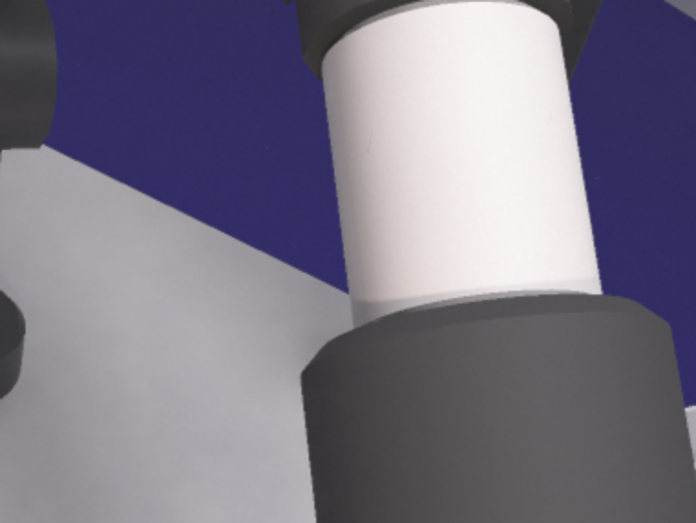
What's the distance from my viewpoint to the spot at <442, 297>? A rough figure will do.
0.29 m
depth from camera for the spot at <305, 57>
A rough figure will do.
0.33 m
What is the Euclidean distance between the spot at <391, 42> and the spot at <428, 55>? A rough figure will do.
0.01 m
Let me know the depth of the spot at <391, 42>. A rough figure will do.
0.31 m
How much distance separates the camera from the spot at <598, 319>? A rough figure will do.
0.28 m
